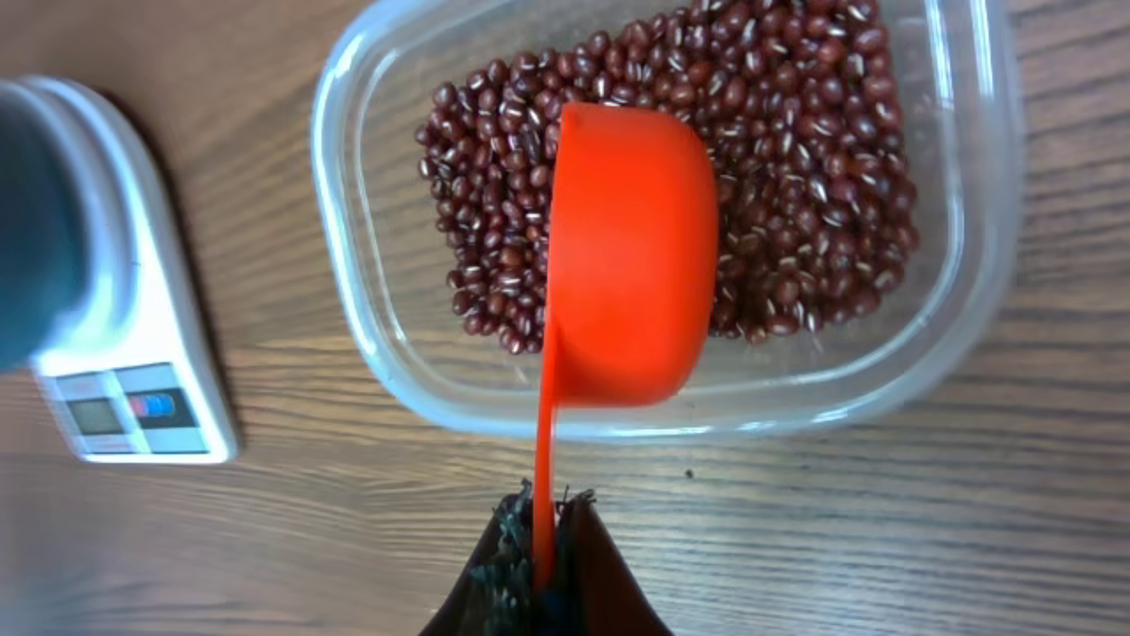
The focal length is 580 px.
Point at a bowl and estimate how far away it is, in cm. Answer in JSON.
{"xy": [809, 380], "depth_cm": 18.5}
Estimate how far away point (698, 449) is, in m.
0.206
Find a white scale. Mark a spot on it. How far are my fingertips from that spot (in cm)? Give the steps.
Where the fingertips would meet: pixel (559, 526), depth ≈ 9.5 cm
White scale: pixel (124, 364), depth ≈ 32.1 cm
Ahead = object depth − fingertip depth = 32.1 − 9.5 = 22.6 cm
Right of the fingertips ≈ -24.6 cm
Down from the fingertips ≈ -0.7 cm
Distance = √(ahead² + right² + down²) = √(22.6² + (-24.6)² + (-0.7)²) = 33.4 cm
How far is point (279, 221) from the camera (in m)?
0.277
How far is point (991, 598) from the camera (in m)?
0.174
